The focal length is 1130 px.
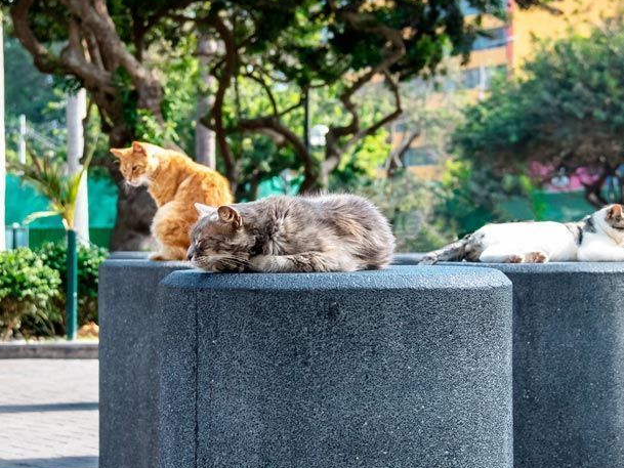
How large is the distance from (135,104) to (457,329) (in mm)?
14072

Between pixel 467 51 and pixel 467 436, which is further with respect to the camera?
pixel 467 51

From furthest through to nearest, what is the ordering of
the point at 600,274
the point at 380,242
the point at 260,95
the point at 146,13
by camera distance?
1. the point at 260,95
2. the point at 146,13
3. the point at 600,274
4. the point at 380,242

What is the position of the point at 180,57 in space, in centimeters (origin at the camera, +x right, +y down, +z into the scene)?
(-281, -378, 2419)

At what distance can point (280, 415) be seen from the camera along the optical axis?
10.2 feet

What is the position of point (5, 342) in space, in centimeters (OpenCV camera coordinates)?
(-385, 137, 1424)

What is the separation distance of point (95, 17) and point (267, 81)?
17349mm

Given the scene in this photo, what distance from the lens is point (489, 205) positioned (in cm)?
4051

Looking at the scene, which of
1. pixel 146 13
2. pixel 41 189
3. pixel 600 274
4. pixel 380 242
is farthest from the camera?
pixel 146 13

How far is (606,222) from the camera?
5627 millimetres

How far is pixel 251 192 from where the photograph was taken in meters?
30.7

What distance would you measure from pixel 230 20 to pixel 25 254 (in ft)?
27.4

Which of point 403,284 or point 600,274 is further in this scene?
point 600,274

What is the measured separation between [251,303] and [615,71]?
3277 cm

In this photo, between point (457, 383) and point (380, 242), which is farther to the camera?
point (380, 242)

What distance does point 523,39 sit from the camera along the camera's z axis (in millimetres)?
54551

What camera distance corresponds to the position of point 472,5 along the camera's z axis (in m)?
20.5

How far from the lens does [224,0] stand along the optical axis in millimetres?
18766

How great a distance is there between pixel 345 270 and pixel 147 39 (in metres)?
19.4

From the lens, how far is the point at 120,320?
5.47 meters

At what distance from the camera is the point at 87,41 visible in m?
18.6

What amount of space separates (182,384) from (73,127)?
20791 mm

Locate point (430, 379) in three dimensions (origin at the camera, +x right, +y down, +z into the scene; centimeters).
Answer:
(33, 41, 314)
